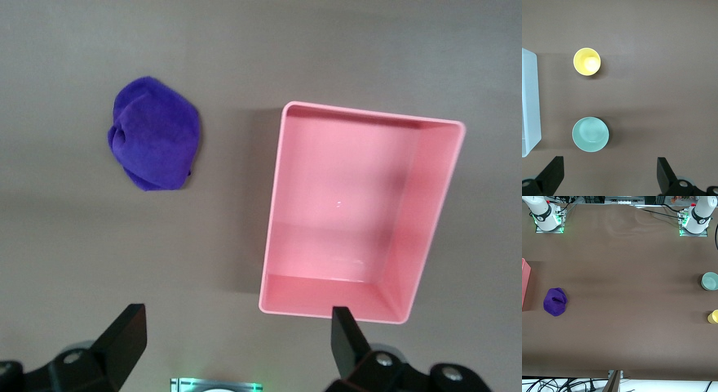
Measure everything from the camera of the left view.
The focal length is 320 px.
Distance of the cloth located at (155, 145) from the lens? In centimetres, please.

About 46.2 cm from the camera.

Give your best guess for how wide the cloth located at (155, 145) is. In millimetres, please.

Somewhere near 130 mm.

